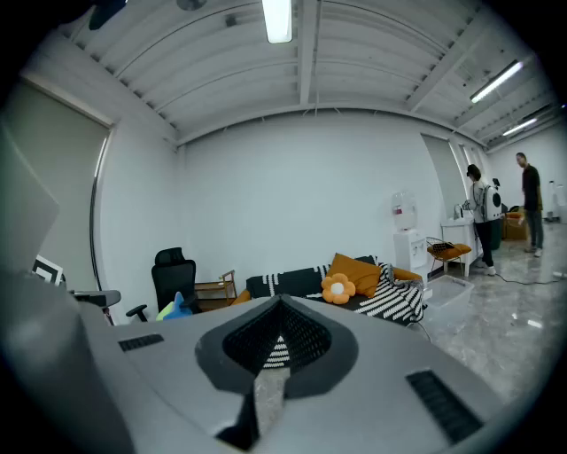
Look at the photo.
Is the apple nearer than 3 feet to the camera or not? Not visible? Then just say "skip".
skip
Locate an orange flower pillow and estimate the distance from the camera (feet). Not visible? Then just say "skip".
[337, 287], 3.7 feet
